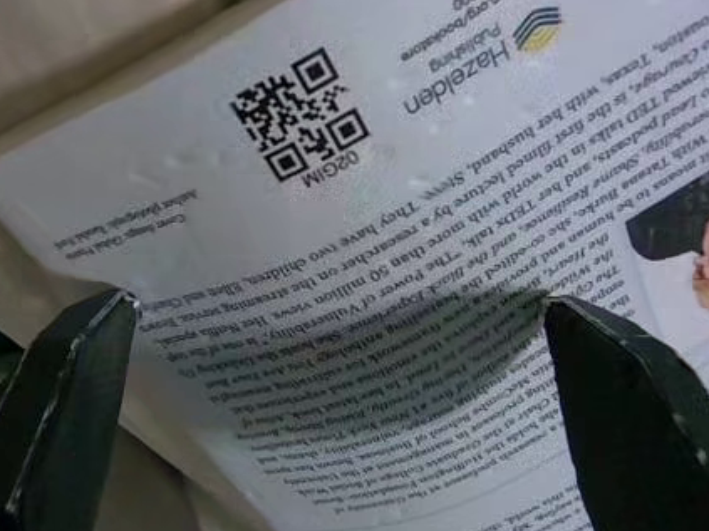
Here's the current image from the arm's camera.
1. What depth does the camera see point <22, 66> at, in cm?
9 cm
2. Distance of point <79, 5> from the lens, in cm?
9 cm
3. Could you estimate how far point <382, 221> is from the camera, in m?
0.10 m
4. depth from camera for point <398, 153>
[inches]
4 in
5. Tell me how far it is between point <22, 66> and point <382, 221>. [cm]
6 cm
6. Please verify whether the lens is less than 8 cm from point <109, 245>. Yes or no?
No
